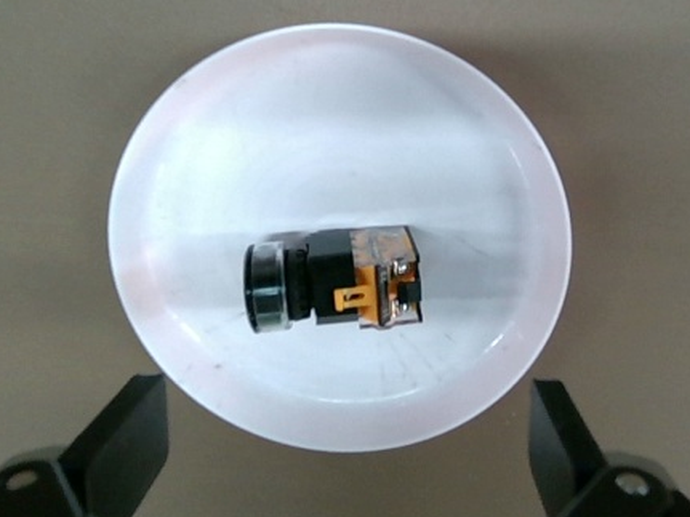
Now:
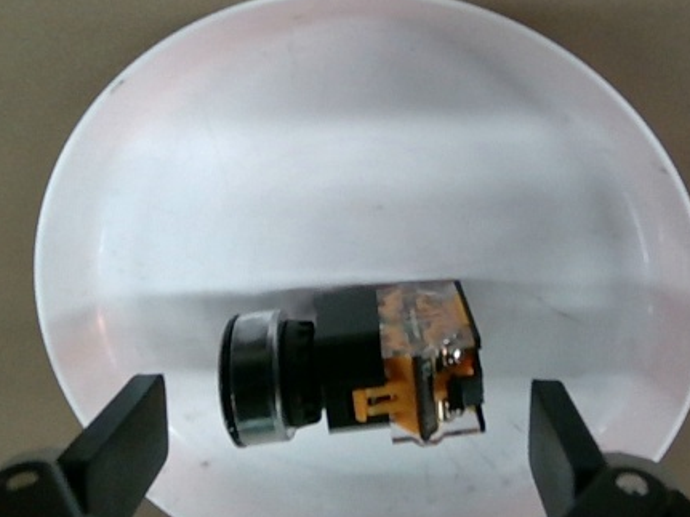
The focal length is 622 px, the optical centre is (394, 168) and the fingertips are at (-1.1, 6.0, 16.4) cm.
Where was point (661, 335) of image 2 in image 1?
[542, 266]
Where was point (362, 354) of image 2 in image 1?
[341, 265]
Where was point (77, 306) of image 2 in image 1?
[134, 241]
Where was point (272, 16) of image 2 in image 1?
[285, 41]
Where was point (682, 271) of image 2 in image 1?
[555, 222]
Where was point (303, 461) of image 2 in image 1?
[291, 363]
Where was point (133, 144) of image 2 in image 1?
[182, 127]
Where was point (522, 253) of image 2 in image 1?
[450, 208]
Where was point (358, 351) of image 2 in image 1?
[338, 263]
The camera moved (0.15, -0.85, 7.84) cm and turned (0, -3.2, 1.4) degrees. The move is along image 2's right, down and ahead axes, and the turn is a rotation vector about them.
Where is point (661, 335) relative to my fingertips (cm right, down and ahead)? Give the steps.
In image 1: (542, 266)
Lens distortion: small
With the camera's turn undone = (542, 266) rotated by (0, 3.2, -1.4) degrees = (582, 263)
Shift in x = 582 - 661 = -79 px
Pixels from centre = 582 - 394 = 188 px
Depth = (focal length · move right - pixels from centre · move ahead) / shift = (622 · 0.15 - 188 · 7.84) / (-79) = (93.3 - 1473.92) / (-79) = -1380.62 / (-79) = 17.5 cm
Right of the camera = (x - centre x) · depth / focal length = (661 - 394) · 17.5 / 622 = 7.5 cm
Down from the camera = (y - centre y) · depth / focal length = (335 - 168) · 17.5 / 622 = 4.7 cm
From the fingertips = (right, down, depth) - fingertips = (7.5, 4.7, 17.5) - (-1.1, 6.0, 16.4) = (8.6, -1.3, 1.1) cm
Would the fingertips close on that exact spot? no
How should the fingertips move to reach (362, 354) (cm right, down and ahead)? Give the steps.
In image 1: (341, 265)
Lens distortion: small
With the camera's turn undone = (341, 265) rotated by (0, 3.2, -1.4) degrees = (378, 266)
Shift in y = 266 - 354 = -88 px
Pixels from centre = 266 - 168 = 98 px
Depth = (focal length · move down - pixels from centre · move ahead) / shift = (622 · (-0.85) - 98 · 7.84) / (-88) = (-528.7 - 768.32) / (-88) = -1297.02 / (-88) = 14.7 cm
Right of the camera = (x - centre x) · depth / focal length = (362 - 394) · 14.7 / 622 = -0.8 cm
Down from the camera = (y - centre y) · depth / focal length = (354 - 168) · 14.7 / 622 = 4.4 cm
From the fingertips = (right, down, depth) - fingertips = (-0.8, 4.4, 14.7) - (-1.1, 6.0, 16.4) = (0.3, -1.6, -1.7) cm
Would the fingertips close on that exact spot? maybe
